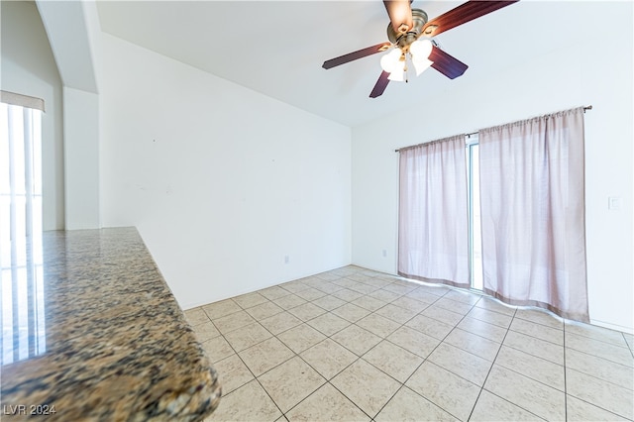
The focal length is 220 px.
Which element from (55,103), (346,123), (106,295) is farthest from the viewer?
(346,123)

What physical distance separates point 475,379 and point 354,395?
84 cm

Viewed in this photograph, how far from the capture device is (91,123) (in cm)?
190

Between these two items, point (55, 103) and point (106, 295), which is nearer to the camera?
point (106, 295)

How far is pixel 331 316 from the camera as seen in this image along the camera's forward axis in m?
2.30

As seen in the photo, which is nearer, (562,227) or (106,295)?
(106,295)

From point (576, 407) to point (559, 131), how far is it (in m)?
2.33

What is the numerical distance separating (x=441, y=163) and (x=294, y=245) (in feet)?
7.96

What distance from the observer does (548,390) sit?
4.52 ft

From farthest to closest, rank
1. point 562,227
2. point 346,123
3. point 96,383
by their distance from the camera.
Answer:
point 346,123 → point 562,227 → point 96,383

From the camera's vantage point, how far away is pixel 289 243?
338 cm

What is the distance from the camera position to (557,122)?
7.15 ft

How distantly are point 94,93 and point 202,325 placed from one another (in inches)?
91.9

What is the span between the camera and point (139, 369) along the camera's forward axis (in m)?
0.28

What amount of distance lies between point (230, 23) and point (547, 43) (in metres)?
2.98

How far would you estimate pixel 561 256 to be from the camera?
216 cm

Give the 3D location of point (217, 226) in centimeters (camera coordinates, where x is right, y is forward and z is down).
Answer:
(-122, 268, 19)

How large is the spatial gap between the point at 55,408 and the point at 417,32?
231cm

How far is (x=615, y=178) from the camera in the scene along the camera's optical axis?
1.95m

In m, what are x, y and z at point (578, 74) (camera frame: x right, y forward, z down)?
(2.53, 2.11, -1.32)

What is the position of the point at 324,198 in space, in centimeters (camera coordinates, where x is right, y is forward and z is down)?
(13, 387, -22)

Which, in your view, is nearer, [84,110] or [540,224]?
[84,110]

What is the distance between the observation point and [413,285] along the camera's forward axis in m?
3.14
